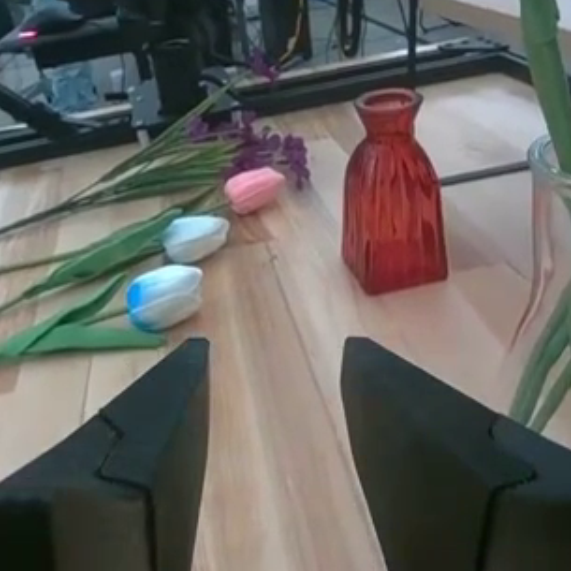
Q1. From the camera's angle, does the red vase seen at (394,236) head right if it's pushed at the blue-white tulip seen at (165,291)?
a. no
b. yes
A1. a

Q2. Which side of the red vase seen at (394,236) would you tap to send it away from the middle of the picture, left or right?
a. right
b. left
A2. b

